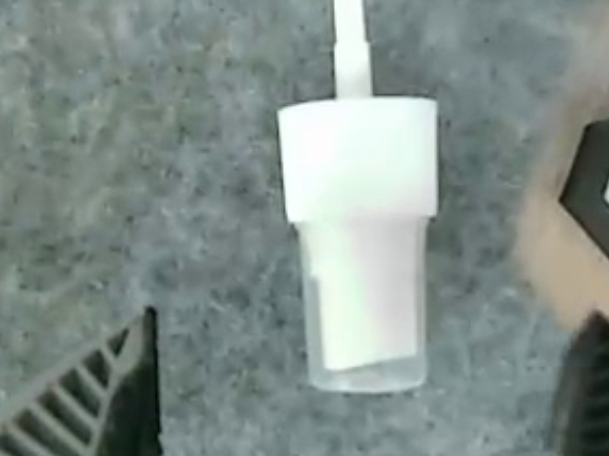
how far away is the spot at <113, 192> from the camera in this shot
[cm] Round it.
roughly 15 cm
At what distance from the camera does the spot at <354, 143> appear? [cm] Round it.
roughly 14 cm
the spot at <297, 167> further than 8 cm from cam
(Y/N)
Y
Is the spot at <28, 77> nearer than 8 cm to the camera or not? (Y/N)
N
